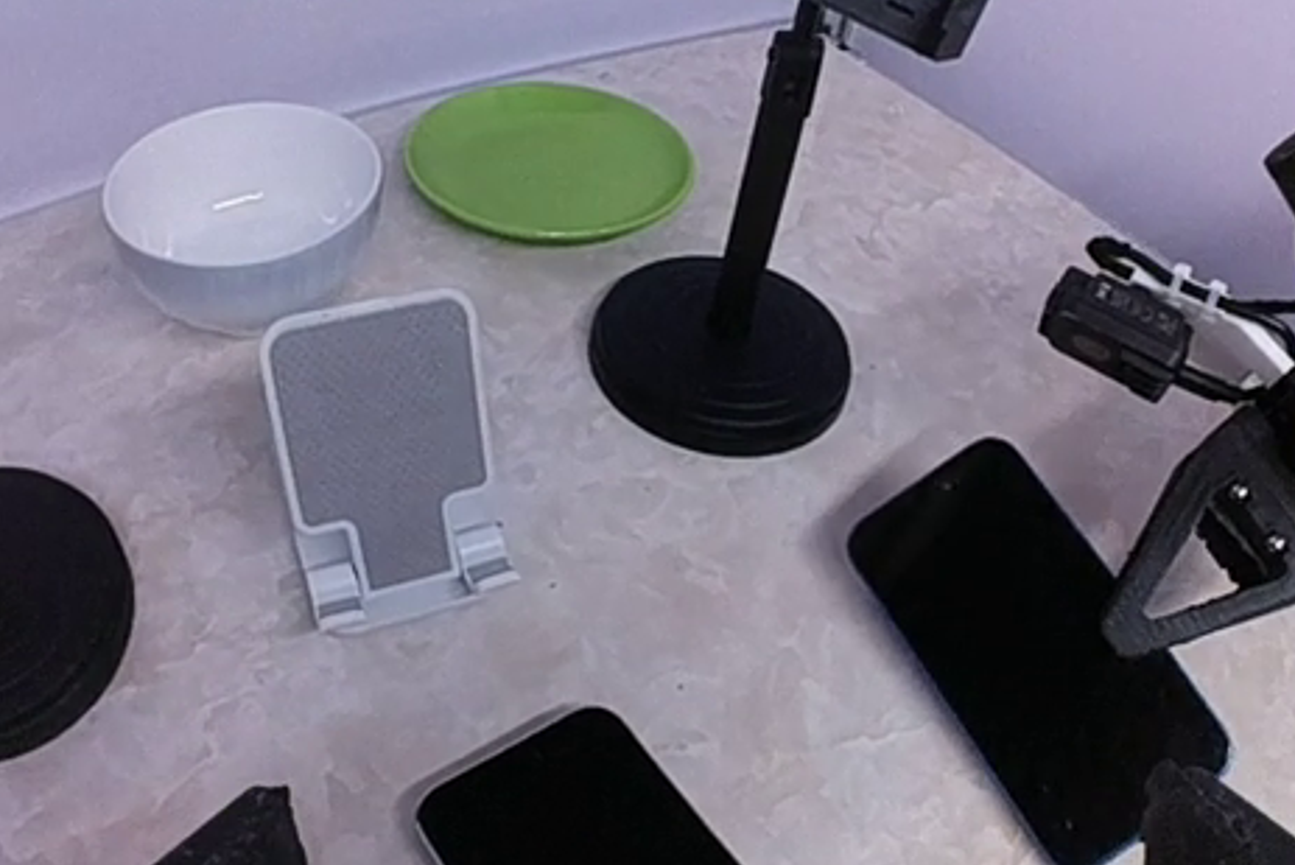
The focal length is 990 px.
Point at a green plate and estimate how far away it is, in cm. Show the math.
Position in the image: (527, 160)
Endpoints: (406, 163), (692, 163)
Apparent size = 692 - 406 = 286 px
Actual size: about 14.8 cm
Distance from the camera = focal length * actual size / apparent size = 990 * 14.8 / 286 = 51.2 cm
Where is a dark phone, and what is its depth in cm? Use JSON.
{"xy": [985, 578], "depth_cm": 35.2}
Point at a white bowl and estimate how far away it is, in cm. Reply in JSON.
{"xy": [241, 208], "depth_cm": 39.9}
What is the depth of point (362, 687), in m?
0.284
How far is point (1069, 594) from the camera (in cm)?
34.9
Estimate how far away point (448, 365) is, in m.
0.285
